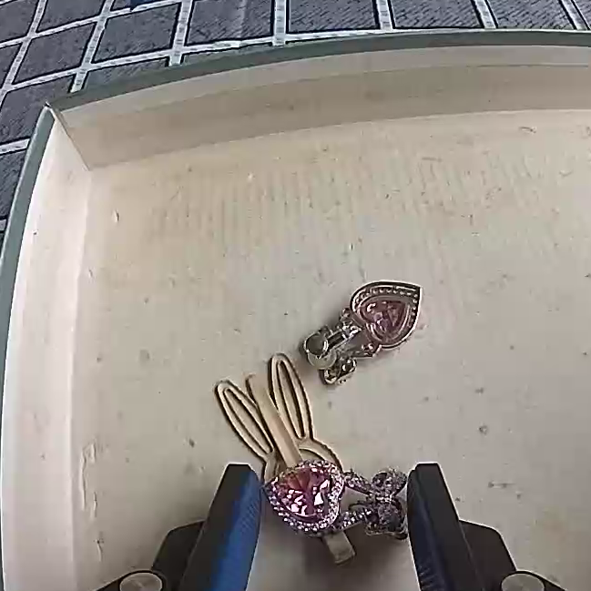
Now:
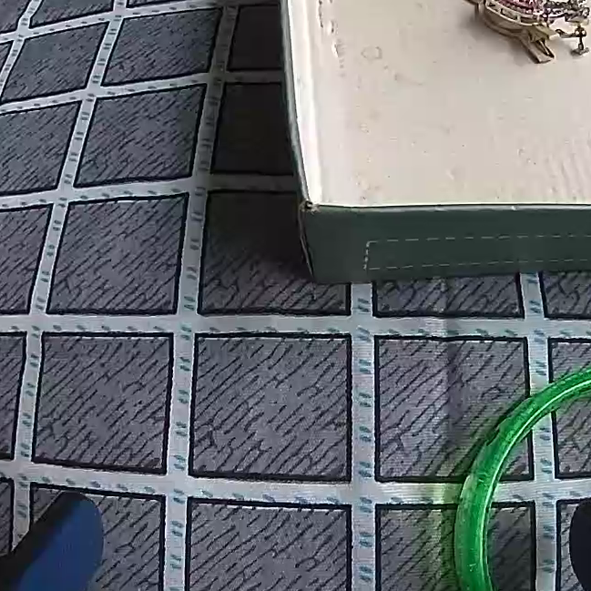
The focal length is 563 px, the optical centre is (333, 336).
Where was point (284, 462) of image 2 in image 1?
out of view
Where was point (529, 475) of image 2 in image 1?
out of view
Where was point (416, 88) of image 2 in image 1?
out of view
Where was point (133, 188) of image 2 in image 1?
out of view
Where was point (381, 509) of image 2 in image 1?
out of view
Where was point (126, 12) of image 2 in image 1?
out of view
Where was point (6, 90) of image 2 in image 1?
out of view
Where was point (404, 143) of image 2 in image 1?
out of view
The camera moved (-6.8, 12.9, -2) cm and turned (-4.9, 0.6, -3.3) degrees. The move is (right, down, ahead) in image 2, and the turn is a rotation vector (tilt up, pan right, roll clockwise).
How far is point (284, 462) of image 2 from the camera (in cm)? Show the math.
In image 1: out of view, so can't triangulate
Estimated depth ≈ 12.5 cm
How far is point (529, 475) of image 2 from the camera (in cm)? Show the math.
In image 1: out of view, so can't triangulate
Estimated depth ≈ 12.2 cm
